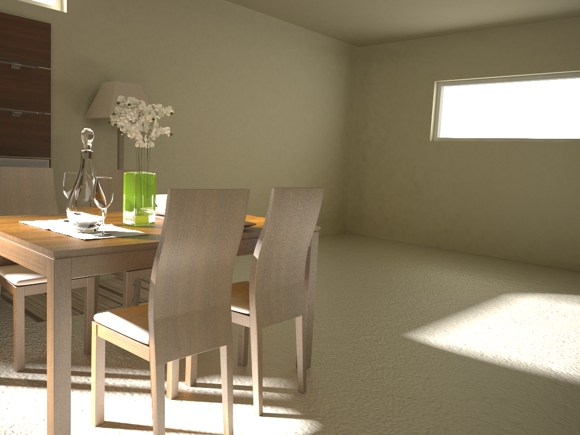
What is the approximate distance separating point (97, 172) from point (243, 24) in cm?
371

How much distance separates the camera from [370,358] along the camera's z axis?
9.75 ft

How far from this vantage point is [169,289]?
5.91ft

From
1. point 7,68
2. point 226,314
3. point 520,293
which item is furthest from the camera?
point 520,293

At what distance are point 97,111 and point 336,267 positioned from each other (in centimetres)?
291

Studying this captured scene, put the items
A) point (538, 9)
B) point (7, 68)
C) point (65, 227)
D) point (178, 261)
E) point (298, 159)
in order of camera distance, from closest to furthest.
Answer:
point (178, 261) → point (65, 227) → point (7, 68) → point (538, 9) → point (298, 159)

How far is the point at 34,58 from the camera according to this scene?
447 cm

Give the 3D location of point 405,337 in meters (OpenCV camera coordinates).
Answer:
(0.77, 0.80, 3.37)

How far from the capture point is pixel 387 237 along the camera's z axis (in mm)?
7802

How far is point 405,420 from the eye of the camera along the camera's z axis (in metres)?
2.26

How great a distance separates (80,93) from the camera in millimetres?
4849

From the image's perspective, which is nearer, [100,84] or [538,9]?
[100,84]

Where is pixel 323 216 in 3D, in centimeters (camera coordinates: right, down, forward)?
(53, -2, 783)

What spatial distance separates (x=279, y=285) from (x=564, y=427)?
1.44 metres

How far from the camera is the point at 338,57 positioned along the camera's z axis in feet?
25.2

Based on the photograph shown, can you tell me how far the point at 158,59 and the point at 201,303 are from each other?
13.8 feet

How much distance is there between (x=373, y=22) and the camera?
21.5 feet

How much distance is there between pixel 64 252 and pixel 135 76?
13.0 ft

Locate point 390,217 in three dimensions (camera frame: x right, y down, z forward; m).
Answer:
(1.55, 0.00, 7.74)

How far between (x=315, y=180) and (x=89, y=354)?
5.18 meters

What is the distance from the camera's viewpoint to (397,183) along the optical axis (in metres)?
7.64

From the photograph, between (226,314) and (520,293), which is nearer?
(226,314)

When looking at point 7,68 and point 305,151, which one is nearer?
point 7,68
